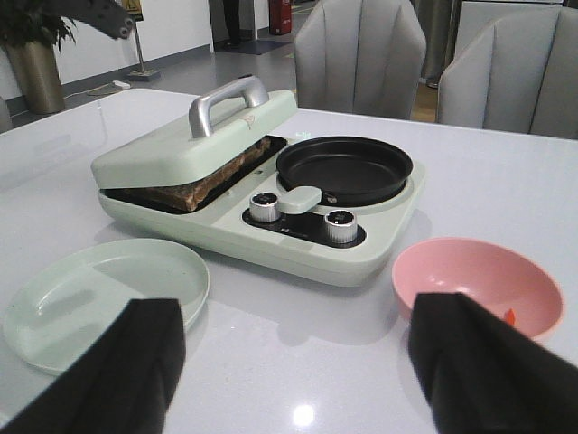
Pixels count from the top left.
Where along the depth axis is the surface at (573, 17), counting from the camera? 112.4cm
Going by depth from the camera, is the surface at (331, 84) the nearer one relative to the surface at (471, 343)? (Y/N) N
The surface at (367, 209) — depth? 47.7cm
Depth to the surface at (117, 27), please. 40.3cm
